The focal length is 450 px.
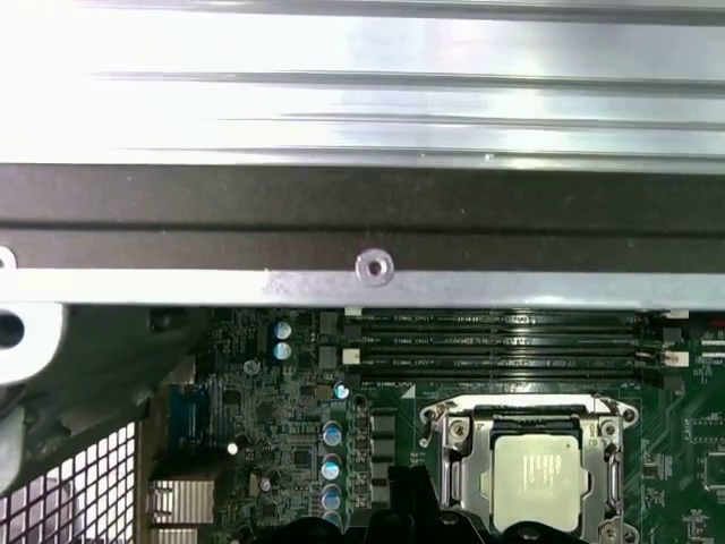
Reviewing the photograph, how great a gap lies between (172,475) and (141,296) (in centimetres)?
14.6

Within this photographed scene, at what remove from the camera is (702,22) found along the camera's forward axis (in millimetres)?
240

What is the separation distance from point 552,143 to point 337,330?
5.98 inches

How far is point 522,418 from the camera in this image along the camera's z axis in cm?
20.3

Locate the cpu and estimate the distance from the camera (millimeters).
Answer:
[543, 474], 199 millimeters

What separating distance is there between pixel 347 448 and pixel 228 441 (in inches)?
2.13

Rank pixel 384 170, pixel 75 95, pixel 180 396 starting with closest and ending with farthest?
pixel 384 170 → pixel 180 396 → pixel 75 95

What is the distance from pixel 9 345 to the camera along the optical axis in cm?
6.1

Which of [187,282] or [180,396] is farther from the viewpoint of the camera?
[180,396]

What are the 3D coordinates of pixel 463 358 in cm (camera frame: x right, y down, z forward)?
(4.6, 3.7, 20.6)

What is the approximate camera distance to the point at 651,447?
0.685ft

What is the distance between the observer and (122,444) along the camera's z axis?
0.157m

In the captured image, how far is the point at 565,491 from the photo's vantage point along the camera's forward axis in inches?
7.85

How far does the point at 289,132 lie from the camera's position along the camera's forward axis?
23.3 cm

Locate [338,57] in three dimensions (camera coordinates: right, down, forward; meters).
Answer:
(-0.013, -0.115, 0.234)

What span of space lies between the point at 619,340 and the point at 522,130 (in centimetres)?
11.7

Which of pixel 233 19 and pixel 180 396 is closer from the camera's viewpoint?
pixel 180 396

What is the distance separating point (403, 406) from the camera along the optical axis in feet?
0.675
